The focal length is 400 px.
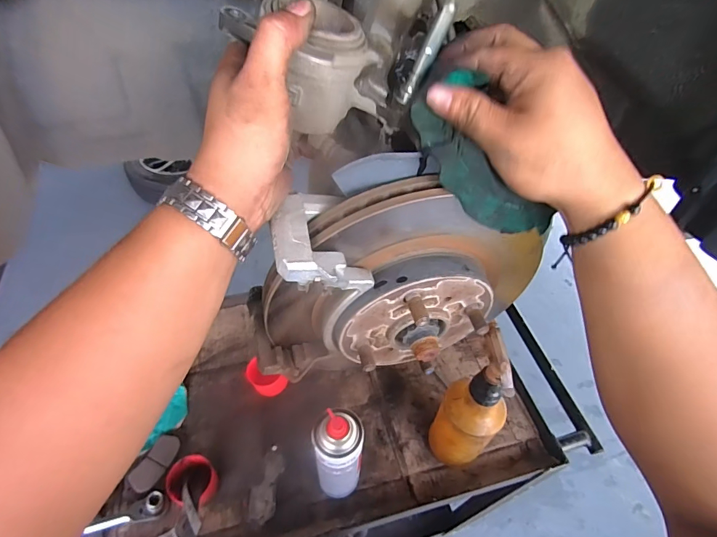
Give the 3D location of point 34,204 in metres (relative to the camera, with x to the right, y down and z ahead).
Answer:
(-0.394, -0.078, 0.490)

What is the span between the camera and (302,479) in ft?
2.140

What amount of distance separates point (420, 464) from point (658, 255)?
549 mm

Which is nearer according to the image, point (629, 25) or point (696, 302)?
point (696, 302)

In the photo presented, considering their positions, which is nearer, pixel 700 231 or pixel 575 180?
pixel 575 180

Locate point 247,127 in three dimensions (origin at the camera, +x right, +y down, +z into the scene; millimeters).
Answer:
(-63, -80, 229)

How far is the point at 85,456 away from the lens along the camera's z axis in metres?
0.210

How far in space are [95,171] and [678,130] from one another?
707mm

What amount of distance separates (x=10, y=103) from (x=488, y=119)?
1.516ft

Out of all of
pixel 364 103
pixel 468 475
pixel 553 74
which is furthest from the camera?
pixel 468 475

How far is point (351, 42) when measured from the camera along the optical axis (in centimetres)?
24.4

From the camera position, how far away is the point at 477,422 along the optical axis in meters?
0.549

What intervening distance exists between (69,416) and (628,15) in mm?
615

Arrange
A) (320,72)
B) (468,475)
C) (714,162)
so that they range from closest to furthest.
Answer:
(320,72), (714,162), (468,475)

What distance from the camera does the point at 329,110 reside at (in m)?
0.275

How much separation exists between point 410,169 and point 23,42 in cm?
39.0

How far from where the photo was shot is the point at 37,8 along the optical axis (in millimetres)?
357

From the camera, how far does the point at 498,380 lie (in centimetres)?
48.0

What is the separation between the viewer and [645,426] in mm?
270

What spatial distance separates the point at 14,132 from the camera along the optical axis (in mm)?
430

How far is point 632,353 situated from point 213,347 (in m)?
0.715

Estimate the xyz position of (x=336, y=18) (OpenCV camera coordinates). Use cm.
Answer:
(-1.5, -16.8, 27.0)
